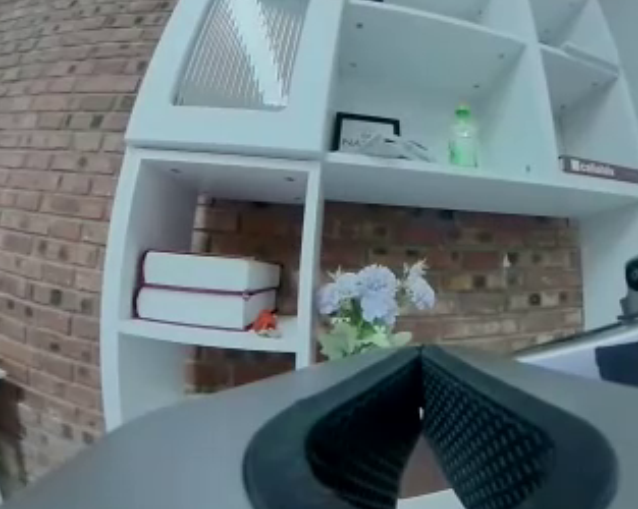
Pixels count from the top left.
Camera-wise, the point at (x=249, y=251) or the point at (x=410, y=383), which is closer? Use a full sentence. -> Depth-wise, of the point at (x=249, y=251) and the point at (x=410, y=383), the nearer is the point at (x=410, y=383).
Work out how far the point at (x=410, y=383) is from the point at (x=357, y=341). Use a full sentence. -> distance from the point at (x=410, y=383) to the point at (x=357, y=341) is roughly 36.8 centimeters
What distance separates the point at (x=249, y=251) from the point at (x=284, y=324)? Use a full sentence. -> From the point at (x=249, y=251) to the point at (x=284, y=324) it is 29.5 centimeters.
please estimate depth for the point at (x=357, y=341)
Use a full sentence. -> The point at (x=357, y=341) appears at a camera distance of 45.9 centimeters.
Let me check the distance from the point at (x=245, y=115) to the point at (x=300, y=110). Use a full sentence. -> The point at (x=245, y=115) and the point at (x=300, y=110) sit about 7.9 centimeters from each other.
